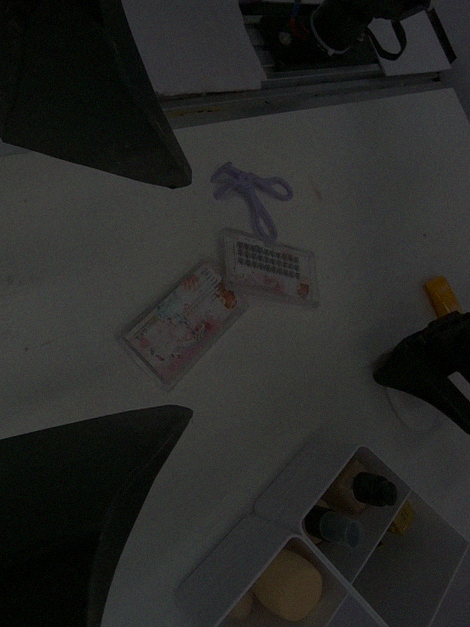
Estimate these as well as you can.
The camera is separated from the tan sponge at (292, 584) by 27.3 centimetres.
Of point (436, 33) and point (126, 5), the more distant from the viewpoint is point (436, 33).
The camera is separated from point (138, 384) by 33.3 centimetres.
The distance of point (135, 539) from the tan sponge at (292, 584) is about 12.1 centimetres.
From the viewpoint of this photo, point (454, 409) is 37.5 centimetres away.
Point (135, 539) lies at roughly 30.7 centimetres from the camera.
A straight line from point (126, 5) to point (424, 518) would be 56.2 centimetres long.
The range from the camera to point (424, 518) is 33.3 centimetres.
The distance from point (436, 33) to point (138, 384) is 79.4 centimetres.
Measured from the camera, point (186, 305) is 35.4 centimetres away.
